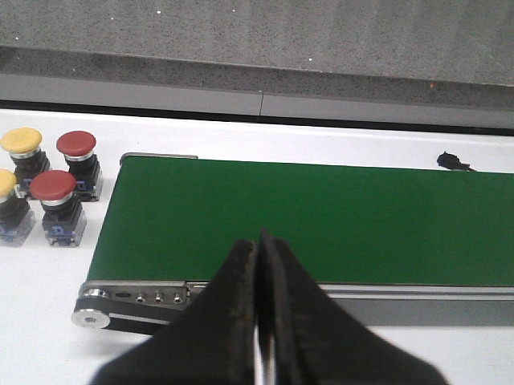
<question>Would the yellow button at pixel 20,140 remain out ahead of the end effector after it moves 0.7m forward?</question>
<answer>no</answer>
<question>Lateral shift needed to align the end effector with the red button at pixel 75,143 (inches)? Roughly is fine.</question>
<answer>7in to the left, more or less.</answer>
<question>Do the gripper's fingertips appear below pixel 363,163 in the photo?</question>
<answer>Yes.</answer>
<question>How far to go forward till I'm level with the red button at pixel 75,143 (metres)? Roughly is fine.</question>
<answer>About 0.30m.</answer>
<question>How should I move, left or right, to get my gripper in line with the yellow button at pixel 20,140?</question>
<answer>Should be left.</answer>
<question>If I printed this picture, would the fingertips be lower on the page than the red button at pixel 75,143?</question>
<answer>Yes.</answer>
